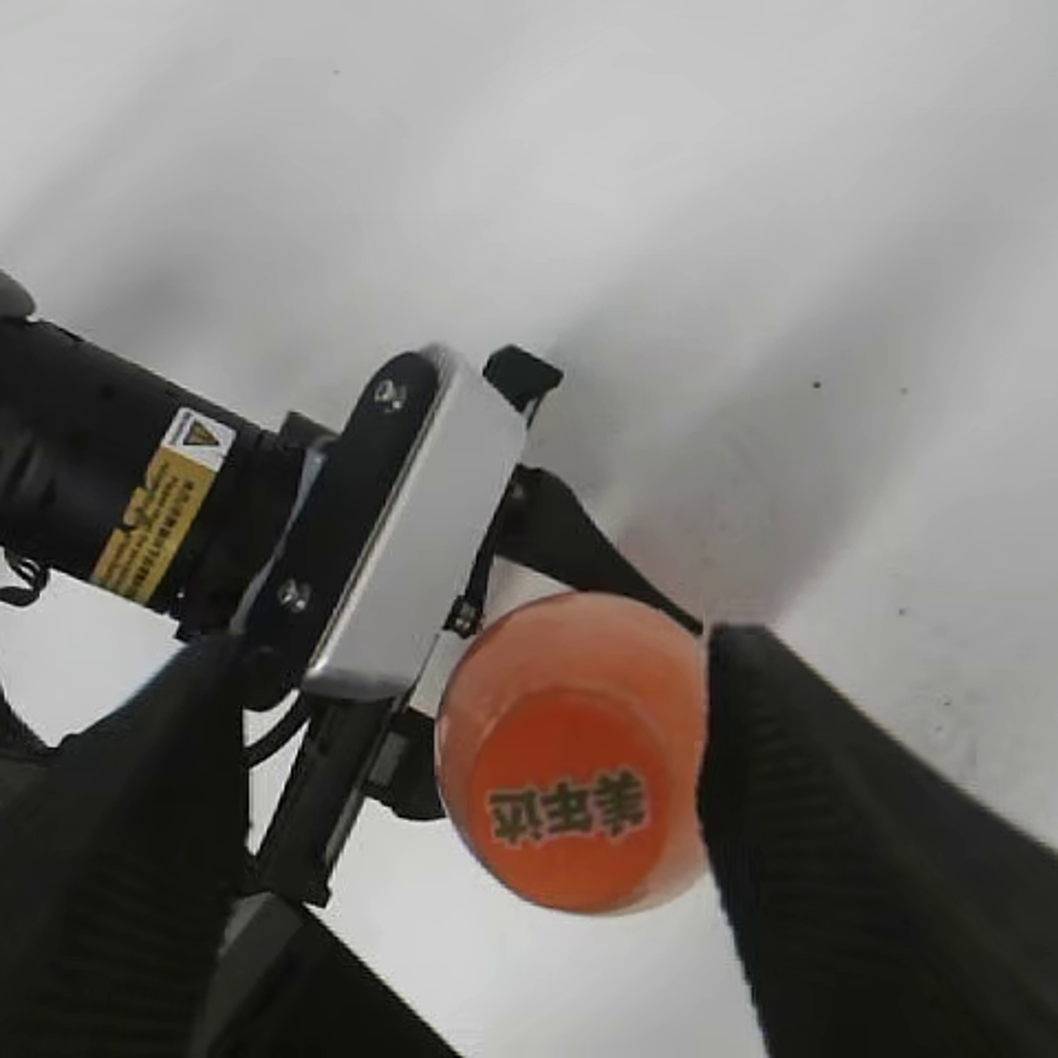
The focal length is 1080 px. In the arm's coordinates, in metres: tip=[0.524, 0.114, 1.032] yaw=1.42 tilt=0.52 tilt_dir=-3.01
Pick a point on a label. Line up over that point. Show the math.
Label: at (162, 512)
Going straight down, the gripper lands at: (516, 677)
Offset right in the image: about -0.093 m
Offset up in the image: about 0.030 m
Image right, in the arm's axes = (cos(yaw), sin(yaw)) = (cos(1.42), sin(1.42)) = (0.150, 0.989)
Image up, in the arm's axes = (-sin(yaw), cos(yaw)) = (-0.989, 0.150)
Move = offset right * image right + offset up * image up = -0.093 * (0.150, 0.989) + 0.030 * (-0.989, 0.150) = (-0.044, -0.087) m
Target = tip + move = (0.524, 0.114) + (-0.044, -0.087) = (0.480, 0.027) m
Distance to move = sqrt((-0.044)^2 + (-0.087)^2) = 0.097 m
Lined up already (within 0.02 m)? 0.097 >= 0.02, so no
